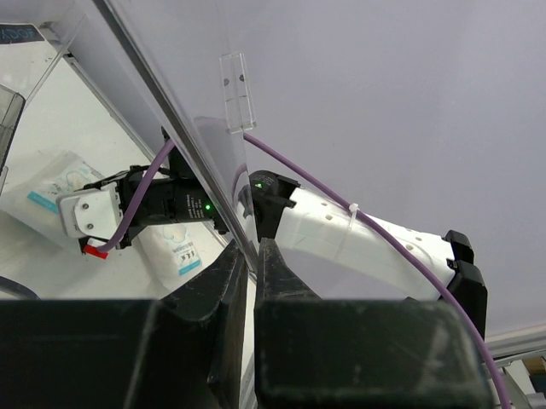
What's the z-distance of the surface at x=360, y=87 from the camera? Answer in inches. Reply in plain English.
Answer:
The distance from the camera to the surface at x=360, y=87 is 21.5 in.
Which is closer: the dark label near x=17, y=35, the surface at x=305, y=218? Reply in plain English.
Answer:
From the camera's viewpoint, the closer of the dark label near x=17, y=35 and the surface at x=305, y=218 is the surface at x=305, y=218.
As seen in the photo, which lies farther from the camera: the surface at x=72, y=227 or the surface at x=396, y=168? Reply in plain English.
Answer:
From the camera's viewpoint, the farther of the surface at x=72, y=227 and the surface at x=396, y=168 is the surface at x=396, y=168.
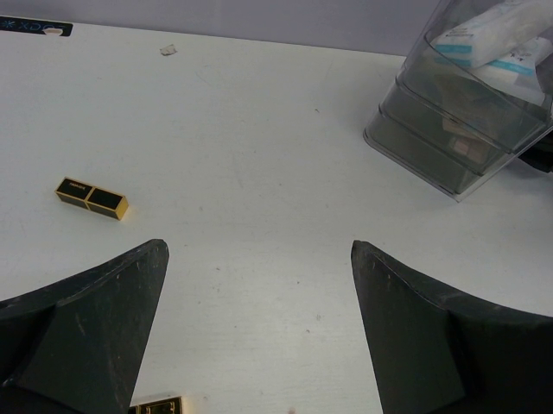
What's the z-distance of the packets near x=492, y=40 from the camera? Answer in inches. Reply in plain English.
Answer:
The distance from the camera to the packets near x=492, y=40 is 16.2 in.
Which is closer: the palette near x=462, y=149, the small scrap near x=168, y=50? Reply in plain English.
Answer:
From the camera's viewpoint, the closer of the palette near x=462, y=149 and the small scrap near x=168, y=50 is the palette.
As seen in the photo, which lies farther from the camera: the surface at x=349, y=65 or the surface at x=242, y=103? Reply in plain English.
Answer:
From the camera's viewpoint, the farther of the surface at x=349, y=65 and the surface at x=242, y=103 is the surface at x=349, y=65.
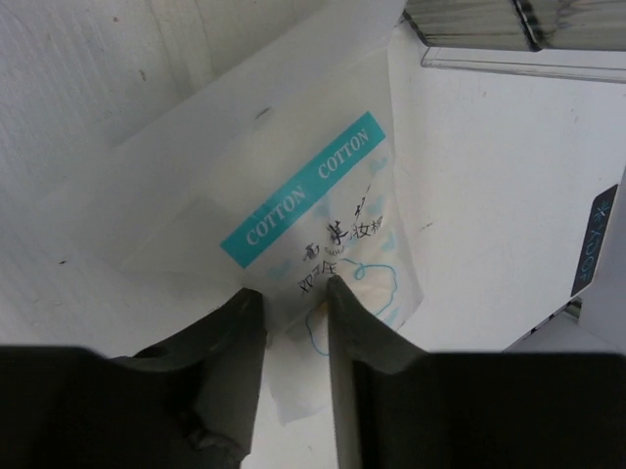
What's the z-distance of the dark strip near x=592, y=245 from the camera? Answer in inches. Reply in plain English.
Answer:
The distance from the camera to the dark strip near x=592, y=245 is 13.3 in.
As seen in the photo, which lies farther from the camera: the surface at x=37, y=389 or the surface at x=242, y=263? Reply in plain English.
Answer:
From the camera's viewpoint, the farther of the surface at x=37, y=389 and the surface at x=242, y=263 is the surface at x=242, y=263.
